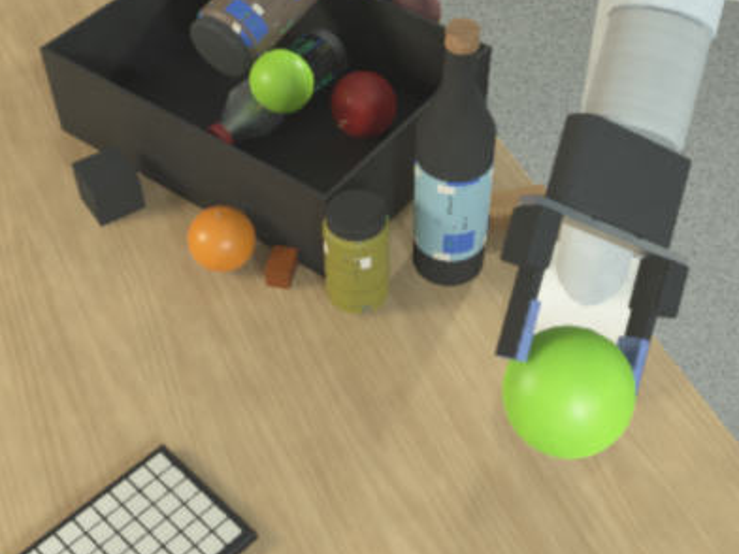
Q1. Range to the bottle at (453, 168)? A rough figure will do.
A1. 1.1m.

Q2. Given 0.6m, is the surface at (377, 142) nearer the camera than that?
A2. No.

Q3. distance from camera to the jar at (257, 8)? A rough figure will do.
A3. 1.2m.

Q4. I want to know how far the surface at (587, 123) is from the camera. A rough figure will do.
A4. 0.6m.

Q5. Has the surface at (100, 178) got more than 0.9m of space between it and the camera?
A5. Yes.

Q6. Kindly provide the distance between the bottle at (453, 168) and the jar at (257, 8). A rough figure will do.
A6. 0.3m.

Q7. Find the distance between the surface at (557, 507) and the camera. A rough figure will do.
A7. 1.0m.

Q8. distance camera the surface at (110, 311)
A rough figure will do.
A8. 1.2m.

